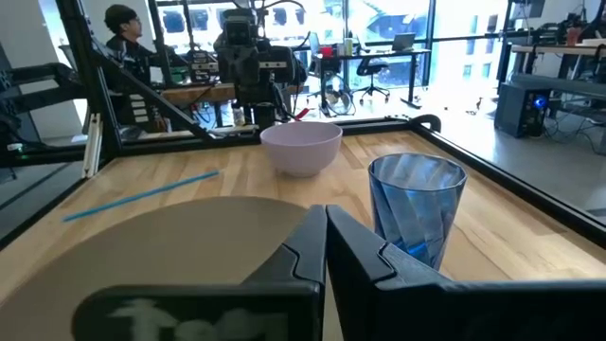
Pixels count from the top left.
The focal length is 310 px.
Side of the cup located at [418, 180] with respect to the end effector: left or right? Right, I think.
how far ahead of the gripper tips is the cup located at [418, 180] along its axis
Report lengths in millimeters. 195 mm more.
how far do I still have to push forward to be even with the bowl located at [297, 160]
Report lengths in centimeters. The bowl located at [297, 160] is 38.6 cm ahead.
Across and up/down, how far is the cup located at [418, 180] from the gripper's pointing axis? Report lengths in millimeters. The sideways and vertical offset from the gripper's axis to the cup located at [418, 180] is 108 mm right and 66 mm down.
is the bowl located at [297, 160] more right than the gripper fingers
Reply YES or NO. NO
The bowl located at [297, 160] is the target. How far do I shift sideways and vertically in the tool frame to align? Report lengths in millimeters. The gripper should go 17 mm left and 111 mm down.
